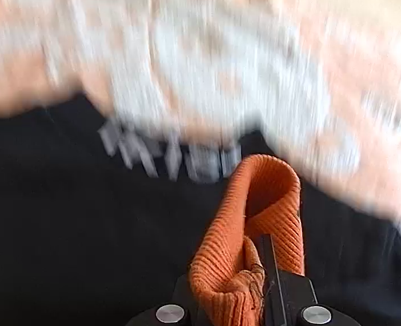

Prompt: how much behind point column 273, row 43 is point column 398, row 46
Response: 15.0 centimetres

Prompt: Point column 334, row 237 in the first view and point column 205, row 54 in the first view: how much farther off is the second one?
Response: 8.9 centimetres

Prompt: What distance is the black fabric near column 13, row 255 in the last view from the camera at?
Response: 16.5 centimetres

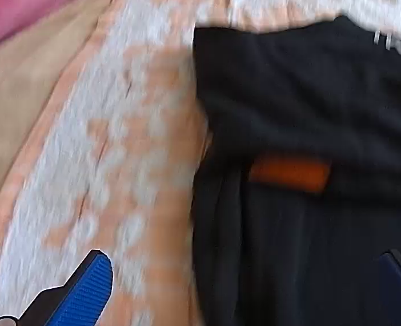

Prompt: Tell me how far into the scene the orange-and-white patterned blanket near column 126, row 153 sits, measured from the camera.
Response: 25.0 centimetres

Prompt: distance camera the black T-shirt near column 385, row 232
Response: 19.5 centimetres

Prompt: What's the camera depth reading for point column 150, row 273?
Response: 19.5 centimetres

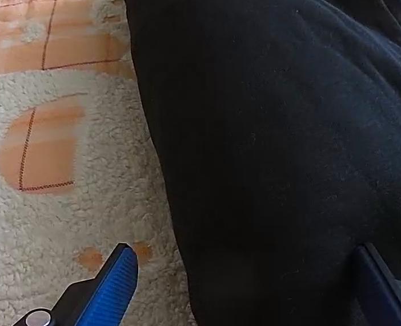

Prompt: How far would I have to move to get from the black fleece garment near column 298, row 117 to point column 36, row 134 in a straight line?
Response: 12.9 centimetres

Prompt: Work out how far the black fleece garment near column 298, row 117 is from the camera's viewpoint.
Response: 12.0 centimetres

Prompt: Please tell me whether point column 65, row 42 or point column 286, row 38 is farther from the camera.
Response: Point column 65, row 42

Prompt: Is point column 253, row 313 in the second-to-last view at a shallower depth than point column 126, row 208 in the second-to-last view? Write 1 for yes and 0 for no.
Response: 1

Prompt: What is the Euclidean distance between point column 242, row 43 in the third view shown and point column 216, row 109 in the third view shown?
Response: 3.0 centimetres

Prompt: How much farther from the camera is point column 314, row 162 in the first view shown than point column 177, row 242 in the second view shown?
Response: 6.6 centimetres

